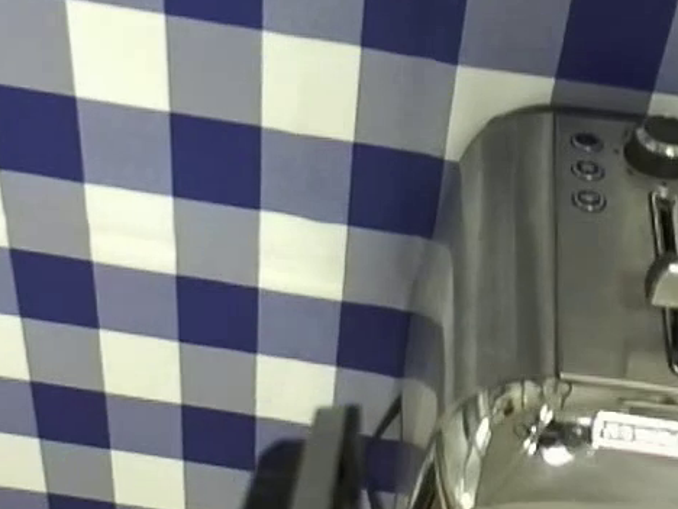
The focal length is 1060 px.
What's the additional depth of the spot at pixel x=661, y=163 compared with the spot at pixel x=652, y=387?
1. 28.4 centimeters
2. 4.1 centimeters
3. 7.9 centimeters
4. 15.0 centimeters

3.

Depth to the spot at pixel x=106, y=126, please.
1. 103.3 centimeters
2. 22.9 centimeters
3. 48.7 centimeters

3.

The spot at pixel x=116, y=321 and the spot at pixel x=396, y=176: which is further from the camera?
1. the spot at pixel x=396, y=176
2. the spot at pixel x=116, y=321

2.

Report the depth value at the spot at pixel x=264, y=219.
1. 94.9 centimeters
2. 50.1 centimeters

2.

